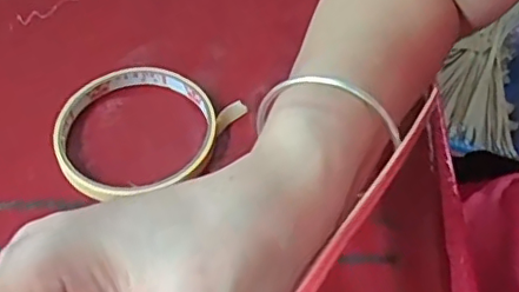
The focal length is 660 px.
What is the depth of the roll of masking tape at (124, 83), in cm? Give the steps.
Edge pixels: (56, 160), (246, 106)
Physical size ≈ 10.6 cm
Apparent size = √((246 − 56)² + (160 − 106)²) = 198 px
Distance = focal length × physical size / apparent size = 660 × 10.6 / 198 = 35.3 cm
